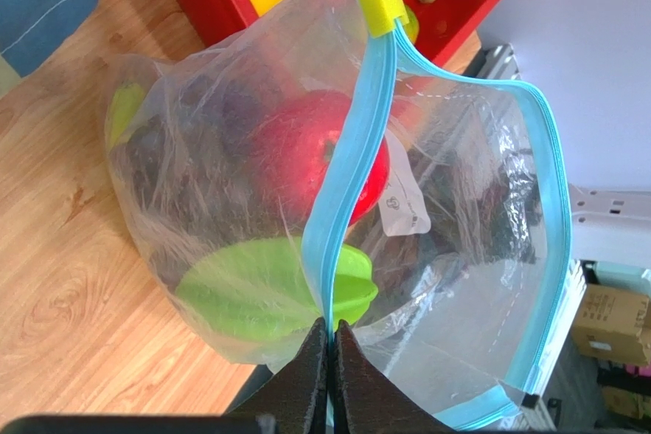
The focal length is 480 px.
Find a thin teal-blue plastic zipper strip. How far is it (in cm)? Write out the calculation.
Position in the image: (368, 116)
Edge pixels: (312, 296), (384, 34)
Span in the image = √((384 − 312)² + (296 − 34)²) = 272 px
Actual span ≈ 7.7 cm
Distance from the camera = focal length × actual span ÷ span in the image = 480 × 7.7 ÷ 272 = 13.6 cm
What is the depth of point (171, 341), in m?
0.371
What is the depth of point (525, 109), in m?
0.202
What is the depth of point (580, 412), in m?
3.612
